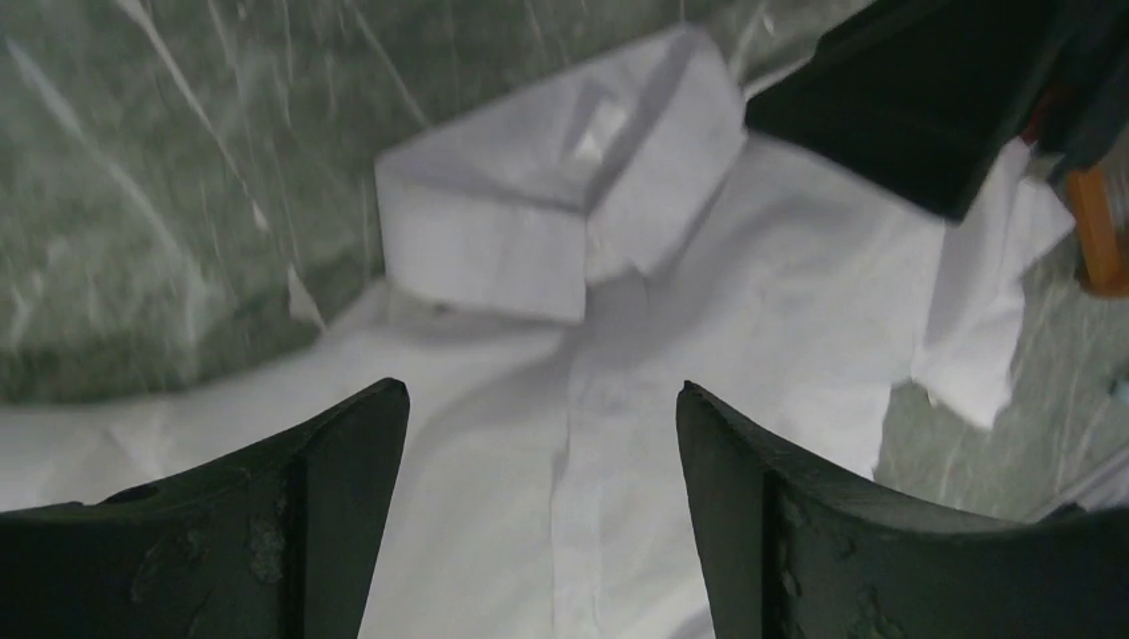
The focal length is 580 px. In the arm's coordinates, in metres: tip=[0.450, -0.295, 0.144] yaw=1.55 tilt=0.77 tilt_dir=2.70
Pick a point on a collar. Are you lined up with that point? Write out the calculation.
Collar: pixel (542, 199)
Spot straight below the gripper: (455, 314)
Gap right in the picture ≈ 0.044 m
Gap up in the picture ≈ 0.050 m
Picture right, in the arm's axes = (cos(yaw), sin(yaw)) = (cos(1.55), sin(1.55)) = (0.021, 1.000)
Picture up, in the arm's axes = (-sin(yaw), cos(yaw)) = (-1.000, 0.021)
Move = gap right × picture right + gap up × picture up = 0.044 × (0.021, 1.000) + 0.050 × (-1.000, 0.021) = (-0.049, 0.045) m
Target = tip + move = (0.450, -0.295) + (-0.049, 0.045) = (0.401, -0.250) m
Distance to move = √((-0.049)² + 0.045²) = 0.067 m
Lined up (within 0.02 m)? 0.067 ≥ 0.02, so no
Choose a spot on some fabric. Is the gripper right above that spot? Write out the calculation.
Fabric: pixel (754, 289)
Spot straight below the gripper: (455, 314)
Gap right in the picture ≈ 0.133 m
Gap up in the picture ≈ 0.010 m
Picture right, in the arm's axes = (cos(yaw), sin(yaw)) = (cos(1.55), sin(1.55)) = (0.021, 1.000)
Picture up, in the arm's axes = (-sin(yaw), cos(yaw)) = (-1.000, 0.021)
Move = gap right × picture right + gap up × picture up = 0.133 × (0.021, 1.000) + 0.010 × (-1.000, 0.021) = (-0.007, 0.133) m
Target = tip + move = (0.450, -0.295) + (-0.007, 0.133) = (0.443, -0.162) m
Distance to move = √((-0.007)² + 0.133²) = 0.133 m
Lined up (within 0.02 m)? 0.133 ≥ 0.02, so no
